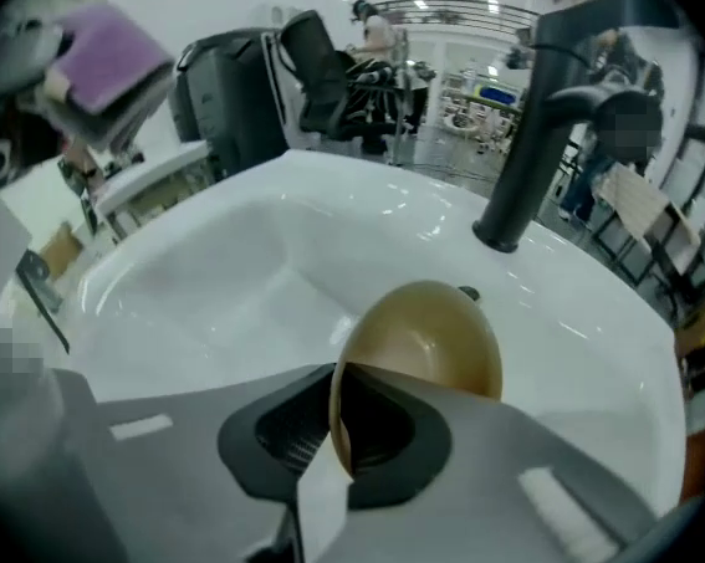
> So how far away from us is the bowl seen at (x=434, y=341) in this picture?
141 millimetres.
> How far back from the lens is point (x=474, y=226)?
158 millimetres.
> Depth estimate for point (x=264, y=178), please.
240 millimetres.
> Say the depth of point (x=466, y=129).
3107 millimetres.
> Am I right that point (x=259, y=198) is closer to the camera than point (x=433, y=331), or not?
No.
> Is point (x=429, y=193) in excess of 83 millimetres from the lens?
Yes.
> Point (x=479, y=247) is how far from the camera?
150 millimetres.
